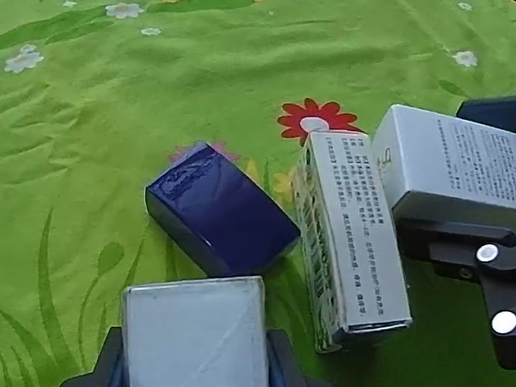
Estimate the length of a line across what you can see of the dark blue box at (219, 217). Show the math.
Real span ≈ 4.8 cm
Edge pixels: (170, 168), (269, 267)
Span in the image = √((269 − 170)² + (267 − 168)²) = 140 px
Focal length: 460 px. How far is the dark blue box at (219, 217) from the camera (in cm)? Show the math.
Depth = focal length × real span ÷ span in the image = 460 × 4.8 ÷ 140 = 15.8 cm
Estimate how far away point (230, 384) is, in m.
0.096
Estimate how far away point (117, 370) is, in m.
0.097
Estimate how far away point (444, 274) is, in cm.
14.1
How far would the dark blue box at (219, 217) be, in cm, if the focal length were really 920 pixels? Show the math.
Depth = focal length × real span ÷ span in the image = 920 × 4.8 ÷ 140 = 31.5 cm
